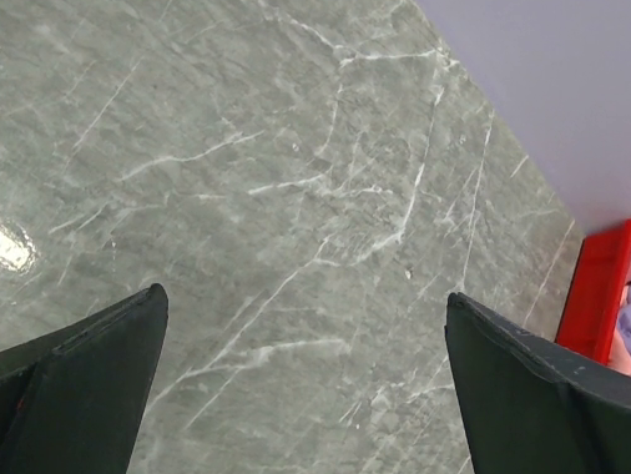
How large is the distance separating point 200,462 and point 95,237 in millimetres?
174

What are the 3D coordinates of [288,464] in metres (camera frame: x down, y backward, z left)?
(0.183, -0.390, 0.022)

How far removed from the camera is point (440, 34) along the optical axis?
1.944 feet

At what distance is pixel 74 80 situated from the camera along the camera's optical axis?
330 mm

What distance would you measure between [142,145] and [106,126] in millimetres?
27

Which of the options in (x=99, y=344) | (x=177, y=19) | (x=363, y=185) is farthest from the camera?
(x=363, y=185)

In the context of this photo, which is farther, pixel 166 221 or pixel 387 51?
pixel 387 51

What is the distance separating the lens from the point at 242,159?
0.402 metres

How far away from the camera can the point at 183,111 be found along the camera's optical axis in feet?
1.231

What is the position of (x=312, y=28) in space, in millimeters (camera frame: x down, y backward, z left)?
(-199, -467, 3)

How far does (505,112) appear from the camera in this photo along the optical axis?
64.8 cm

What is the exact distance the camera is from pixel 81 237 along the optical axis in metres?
0.320

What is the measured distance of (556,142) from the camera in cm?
65.2

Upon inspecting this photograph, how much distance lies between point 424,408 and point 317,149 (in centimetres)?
28.1

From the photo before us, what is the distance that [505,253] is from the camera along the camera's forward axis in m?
0.619

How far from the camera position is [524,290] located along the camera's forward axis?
0.635 meters

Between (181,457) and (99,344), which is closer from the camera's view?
(99,344)

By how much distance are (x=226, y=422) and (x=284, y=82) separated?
28.9cm

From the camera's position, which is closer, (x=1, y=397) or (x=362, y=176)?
(x=1, y=397)

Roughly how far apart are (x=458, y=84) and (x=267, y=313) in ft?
1.278

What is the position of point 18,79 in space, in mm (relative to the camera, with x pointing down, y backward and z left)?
(-99, -309, 188)

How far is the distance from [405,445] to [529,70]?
0.454 meters

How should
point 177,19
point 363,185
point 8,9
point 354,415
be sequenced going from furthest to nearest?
point 363,185
point 354,415
point 177,19
point 8,9
